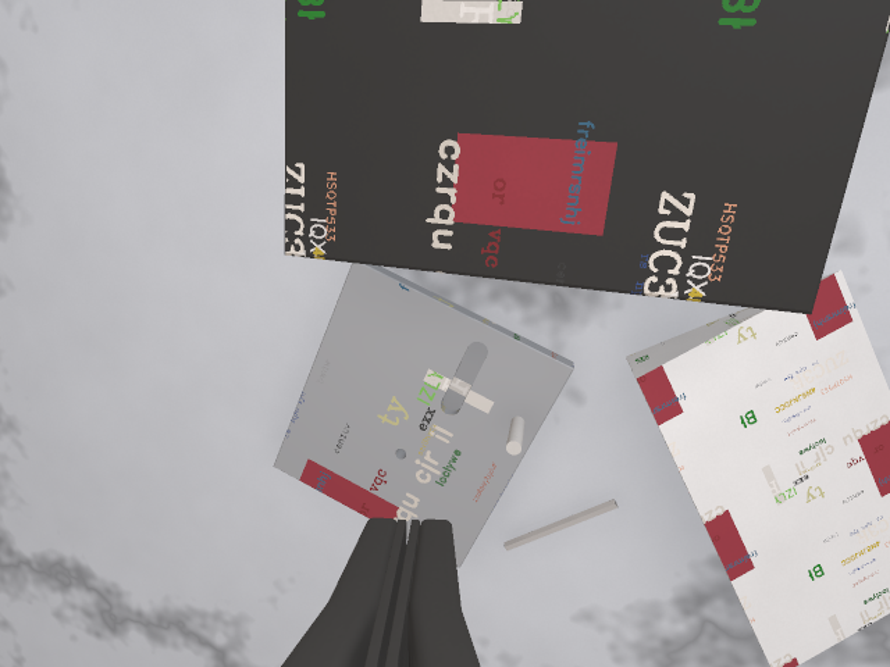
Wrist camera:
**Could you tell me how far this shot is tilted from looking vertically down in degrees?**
About 18°.

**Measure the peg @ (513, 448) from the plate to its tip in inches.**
About 0.8 inches.

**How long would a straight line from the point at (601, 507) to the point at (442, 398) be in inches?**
About 2.9 inches.

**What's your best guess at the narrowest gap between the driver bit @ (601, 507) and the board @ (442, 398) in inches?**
About 0.5 inches.

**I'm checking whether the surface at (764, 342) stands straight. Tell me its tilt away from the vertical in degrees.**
About 71°.

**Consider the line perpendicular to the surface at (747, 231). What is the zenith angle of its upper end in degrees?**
About 0°.

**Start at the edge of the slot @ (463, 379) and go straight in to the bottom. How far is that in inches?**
About 0.2 inches.

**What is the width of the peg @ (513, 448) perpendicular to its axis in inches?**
About 0.2 inches.

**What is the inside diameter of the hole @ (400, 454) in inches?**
About 0.2 inches.

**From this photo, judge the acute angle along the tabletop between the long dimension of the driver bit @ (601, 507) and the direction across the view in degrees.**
About 32°.

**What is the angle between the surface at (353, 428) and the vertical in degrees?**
About 90°.

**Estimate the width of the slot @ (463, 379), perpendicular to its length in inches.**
About 0.3 inches.

